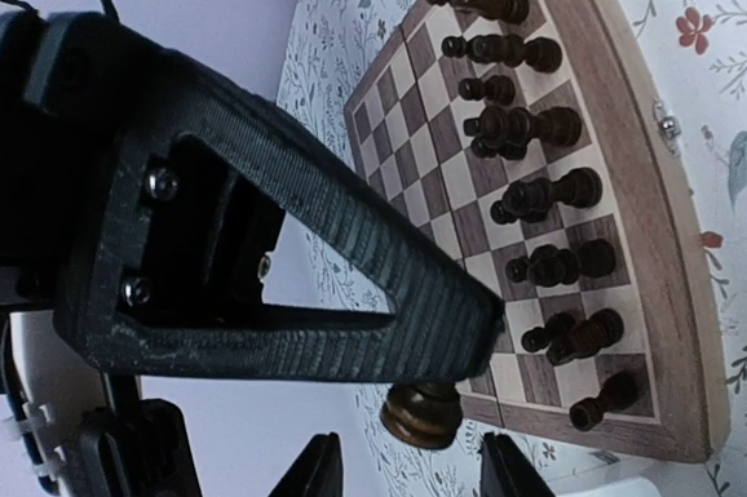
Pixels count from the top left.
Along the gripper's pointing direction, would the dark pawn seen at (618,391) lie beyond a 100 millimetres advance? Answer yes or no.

No.

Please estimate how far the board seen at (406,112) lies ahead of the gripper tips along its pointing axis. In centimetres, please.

24.9 centimetres.

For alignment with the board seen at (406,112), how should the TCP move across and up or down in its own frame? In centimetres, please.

Left 0.4 centimetres, up 3.1 centimetres.

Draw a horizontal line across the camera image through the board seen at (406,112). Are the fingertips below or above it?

Below.

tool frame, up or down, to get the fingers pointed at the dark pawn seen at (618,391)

Down.

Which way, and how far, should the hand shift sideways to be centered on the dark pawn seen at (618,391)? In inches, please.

Right 3.5 inches.

